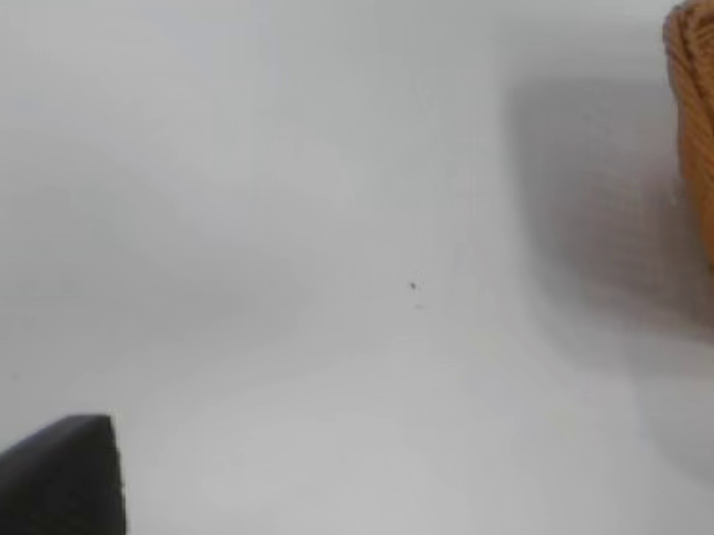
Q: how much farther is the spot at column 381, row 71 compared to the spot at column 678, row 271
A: The gap is 8.7 cm.
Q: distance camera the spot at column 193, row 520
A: It's about 39.2 cm away.
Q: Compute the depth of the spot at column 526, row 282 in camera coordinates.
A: 47.0 cm or so.
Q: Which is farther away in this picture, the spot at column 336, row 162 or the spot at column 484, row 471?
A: Farther: the spot at column 336, row 162
